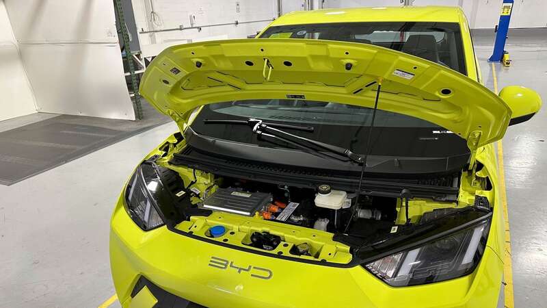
Query: camera to the open car hood distance pls
(in feet)
Result: 5 ft
Query: What's the camera depth reading for the car roof (feet)?
Result: 7 ft
Query: What is the distance between the open car hood seen at (323,82) and the car roof seen at (373,14), measured point to point (feet)?
Result: 3 ft
Query: Estimate the real-world distance between the headlight seen at (434,259) and the windshield wiper seen at (296,138). (in feet)
Result: 2 ft
Query: depth from camera for the windshield wiper seen at (296,138)
(in feet)
Result: 6 ft
